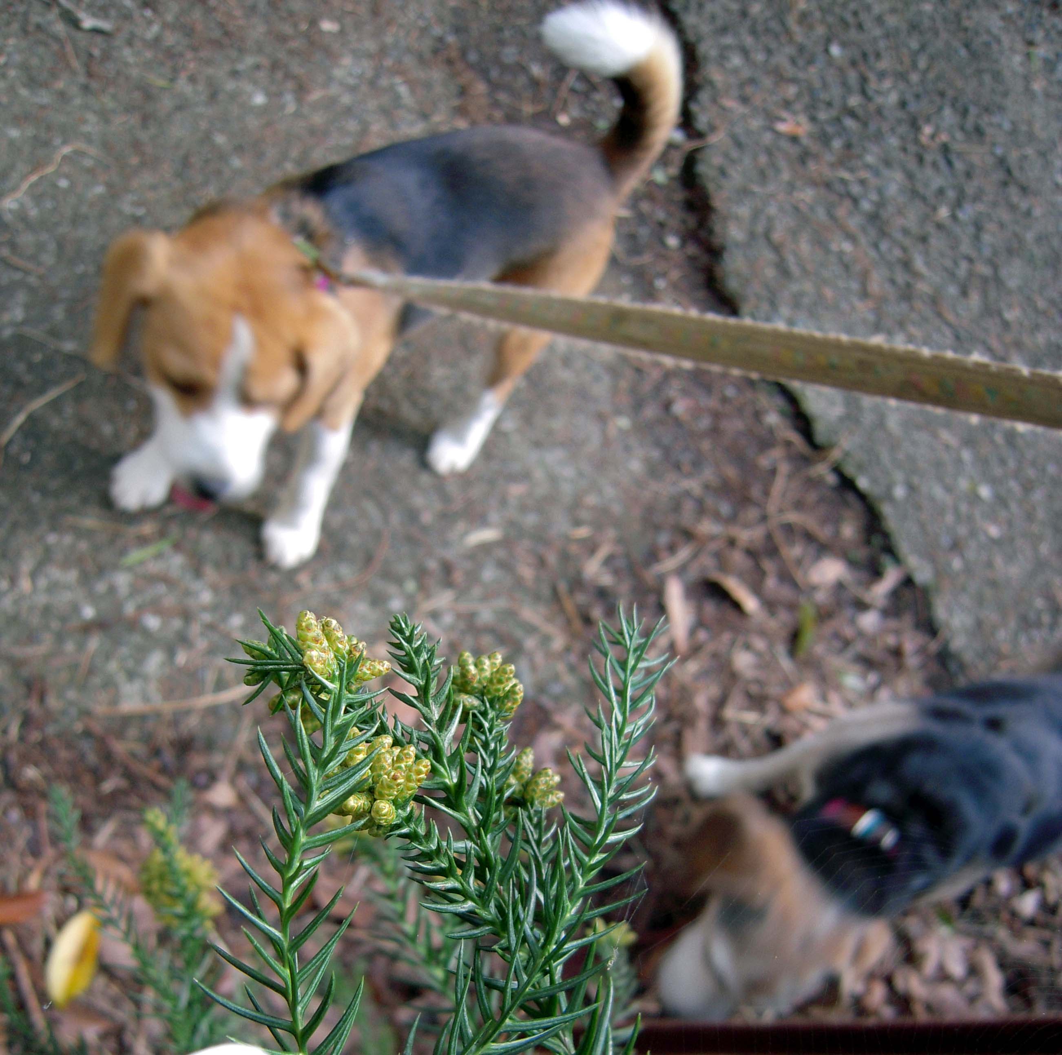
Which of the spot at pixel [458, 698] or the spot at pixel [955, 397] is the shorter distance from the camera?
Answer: The spot at pixel [458, 698]
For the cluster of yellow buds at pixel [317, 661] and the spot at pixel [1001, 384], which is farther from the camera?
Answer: The spot at pixel [1001, 384]
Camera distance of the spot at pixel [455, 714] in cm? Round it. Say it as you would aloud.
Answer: Twenty-three centimetres
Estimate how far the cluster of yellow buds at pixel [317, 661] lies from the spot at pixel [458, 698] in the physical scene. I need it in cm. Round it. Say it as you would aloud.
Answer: Four centimetres
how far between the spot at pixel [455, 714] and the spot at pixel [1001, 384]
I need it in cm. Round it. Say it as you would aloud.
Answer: Nineteen centimetres
